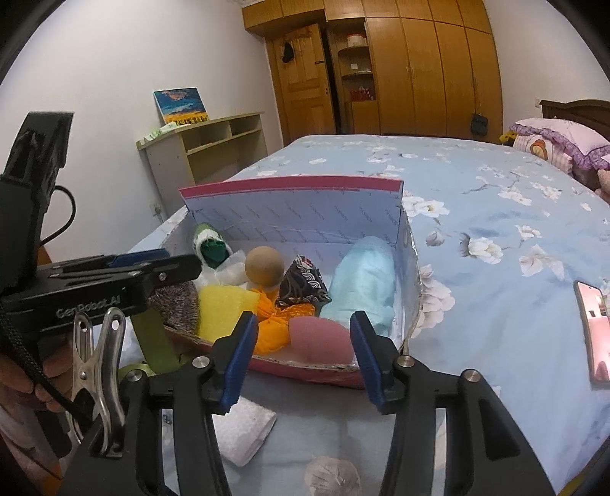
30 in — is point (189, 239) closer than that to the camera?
yes
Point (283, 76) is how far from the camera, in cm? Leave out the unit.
262.0
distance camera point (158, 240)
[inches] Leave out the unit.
15.0
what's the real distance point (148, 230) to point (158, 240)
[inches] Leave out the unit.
49.1
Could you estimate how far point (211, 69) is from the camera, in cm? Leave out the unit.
158.7
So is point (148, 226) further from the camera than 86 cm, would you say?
yes
